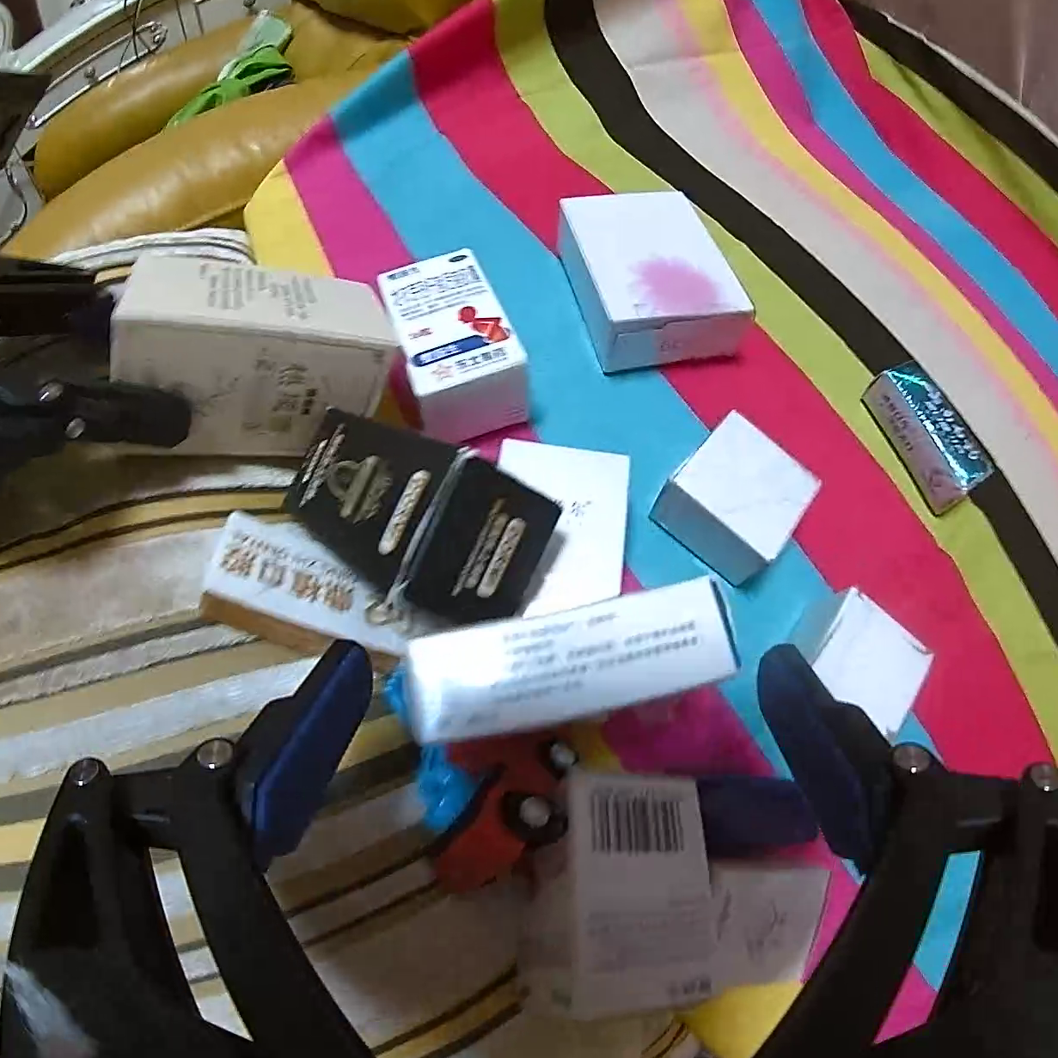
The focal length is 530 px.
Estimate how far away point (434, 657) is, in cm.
10.4
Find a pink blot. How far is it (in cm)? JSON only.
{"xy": [653, 281], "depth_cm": 20.3}
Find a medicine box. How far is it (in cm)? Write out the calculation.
Pixel: (455, 341)
Opposite edges: (404, 363), (512, 329)
Size in the image = sqrt((512 - 404)^2 + (363 - 329)^2) = 113 px
Real size: about 3.9 cm
Distance from the camera = focal length * real size / size in the image = 530 * 3.9 / 113 = 18.3 cm
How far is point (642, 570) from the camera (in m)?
0.188
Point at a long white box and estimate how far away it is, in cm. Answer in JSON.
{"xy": [571, 659], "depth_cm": 10.7}
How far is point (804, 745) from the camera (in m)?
0.083
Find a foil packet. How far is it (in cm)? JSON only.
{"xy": [928, 436], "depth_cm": 19.6}
